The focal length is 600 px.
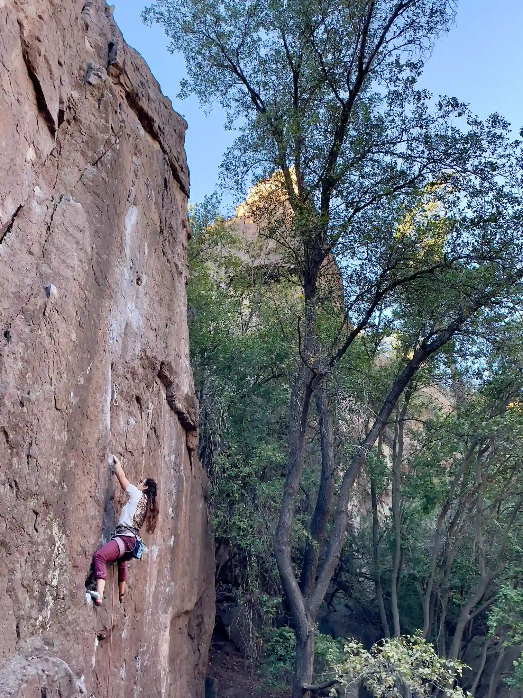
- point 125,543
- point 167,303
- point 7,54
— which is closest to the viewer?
point 7,54

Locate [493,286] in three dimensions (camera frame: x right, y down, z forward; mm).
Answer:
(3912, -1055, 10148)

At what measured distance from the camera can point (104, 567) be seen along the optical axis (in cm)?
598

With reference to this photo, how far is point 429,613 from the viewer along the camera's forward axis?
12.1m

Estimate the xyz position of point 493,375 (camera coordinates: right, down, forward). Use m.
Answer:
(4.71, 0.54, 12.21)

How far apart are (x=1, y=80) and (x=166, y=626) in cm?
684

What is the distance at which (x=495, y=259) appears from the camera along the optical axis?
10.4 m

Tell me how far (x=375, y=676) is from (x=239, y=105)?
38.3 ft

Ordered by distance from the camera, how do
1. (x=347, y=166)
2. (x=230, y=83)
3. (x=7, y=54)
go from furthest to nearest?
(x=230, y=83)
(x=347, y=166)
(x=7, y=54)

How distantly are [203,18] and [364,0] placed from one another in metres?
3.95

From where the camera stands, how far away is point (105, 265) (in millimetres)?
6781

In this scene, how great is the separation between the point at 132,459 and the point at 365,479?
975cm

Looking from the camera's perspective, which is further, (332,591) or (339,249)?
(332,591)

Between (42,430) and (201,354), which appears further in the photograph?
(201,354)

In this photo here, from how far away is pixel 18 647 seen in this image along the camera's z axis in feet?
15.9

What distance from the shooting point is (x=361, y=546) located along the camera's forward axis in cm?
1452

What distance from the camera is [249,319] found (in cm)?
1384

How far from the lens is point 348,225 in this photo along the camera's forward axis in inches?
440

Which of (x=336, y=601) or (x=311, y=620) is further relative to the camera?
(x=336, y=601)

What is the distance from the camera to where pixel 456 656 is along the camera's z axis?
11594 millimetres

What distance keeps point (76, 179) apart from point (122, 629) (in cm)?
503

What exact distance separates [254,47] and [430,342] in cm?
755

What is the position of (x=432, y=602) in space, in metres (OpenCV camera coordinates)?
(3.65, 5.41, 12.80)
